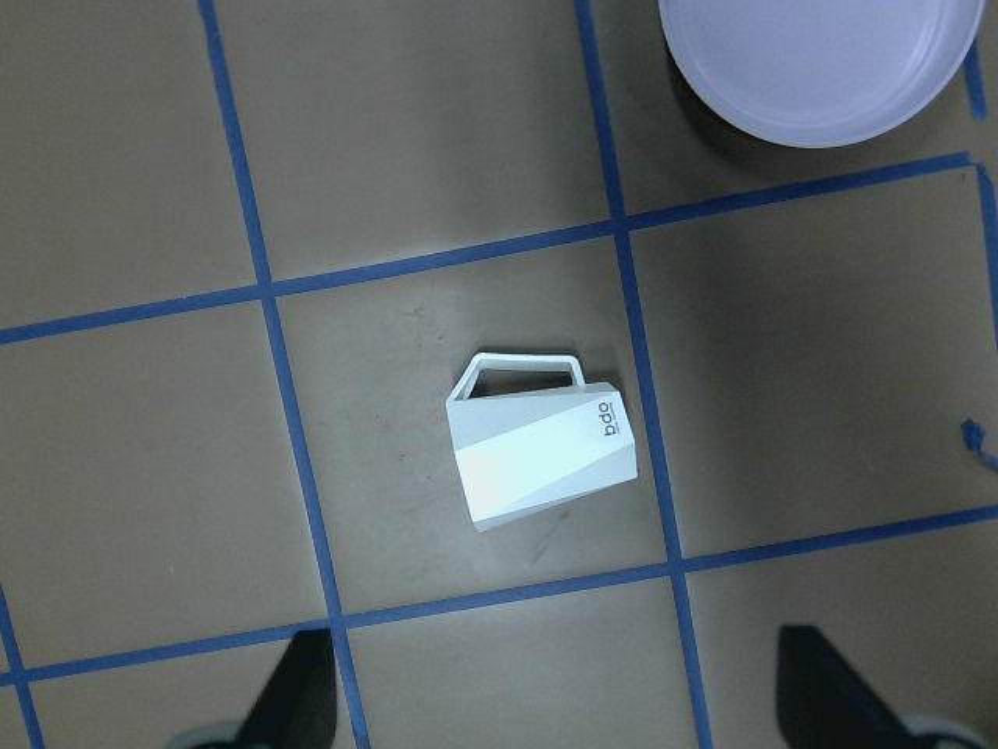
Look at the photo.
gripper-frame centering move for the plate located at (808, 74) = 0.184 metres right / 0.219 metres up
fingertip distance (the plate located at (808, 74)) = 0.433 metres
